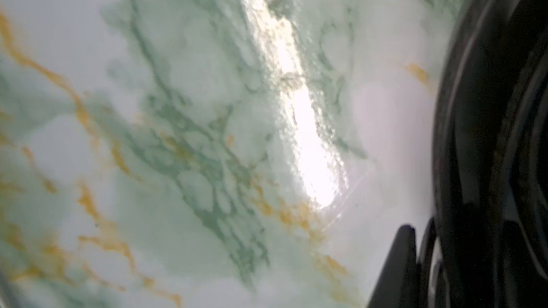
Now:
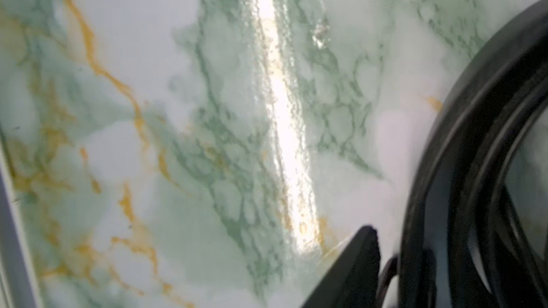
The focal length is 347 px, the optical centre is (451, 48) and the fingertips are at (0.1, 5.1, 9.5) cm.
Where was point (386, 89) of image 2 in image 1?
[359, 59]
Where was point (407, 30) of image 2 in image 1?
out of view
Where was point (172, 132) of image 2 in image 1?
[122, 123]
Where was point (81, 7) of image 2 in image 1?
out of view
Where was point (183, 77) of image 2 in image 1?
[123, 61]
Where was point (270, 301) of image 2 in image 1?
[259, 287]
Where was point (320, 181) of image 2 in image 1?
[297, 165]
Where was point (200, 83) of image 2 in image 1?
[144, 67]
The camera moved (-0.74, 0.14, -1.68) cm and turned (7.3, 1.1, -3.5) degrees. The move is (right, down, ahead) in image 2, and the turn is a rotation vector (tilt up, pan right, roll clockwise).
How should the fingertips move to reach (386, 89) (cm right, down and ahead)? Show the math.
In image 1: (359, 59)
Lens distortion: small
With the camera's turn undone = (359, 59) rotated by (-7.3, -1.1, 3.5) degrees = (349, 98)
Disparity in x = 349 − 386 = -37 px
Pixels from centre = 349 − 451 = -102 px
Depth = (focal length × move right − pixels from centre × move ahead) / disparity = (347 × (-0.74) − (-102) × (-1.68)) / (-37) = (-256.78 − 171.36) / (-37) = -428.14 / (-37) = 11.6 cm
Right of the camera = (x − centre x) × depth / focal length = (386 − 451) × 11.6 / 347 = -2.2 cm
Down from the camera = (y − centre y) × depth / focal length = (89 − 48) × 11.6 / 347 = 1.4 cm
From the fingertips = (right, down, depth) − fingertips = (-2.2, 1.4, 11.6) − (0.1, 5.1, 9.5) = (-2.3, -3.7, 2.1) cm
Would closing now pinch that exact spot? no
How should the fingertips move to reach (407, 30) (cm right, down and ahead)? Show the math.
In image 1: out of view, so can't triangulate
Depth by eye ≈ 11.5 cm
Right of the camera = (x − centre x) × depth / focal length = (407 − 451) × 11.5 / 347 = -1.5 cm
Down from the camera = (y − centre y) × depth / focal length = (30 − 48) × 11.5 / 347 = -0.6 cm
From the fingertips = (right, down, depth) − fingertips = (-1.5, -0.6, 11.5) − (0.1, 5.1, 9.5) = (-1.6, -5.7, 2.0) cm
Would closing now pinch that exact spot? no
